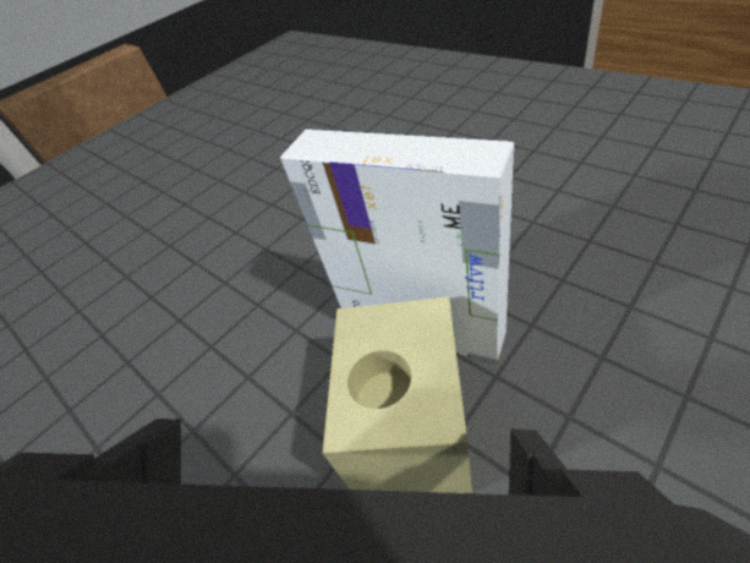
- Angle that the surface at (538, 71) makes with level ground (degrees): 0
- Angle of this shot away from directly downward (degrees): 43
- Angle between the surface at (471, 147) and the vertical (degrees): 90
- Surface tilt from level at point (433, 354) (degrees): 0
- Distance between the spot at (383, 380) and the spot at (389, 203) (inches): 3
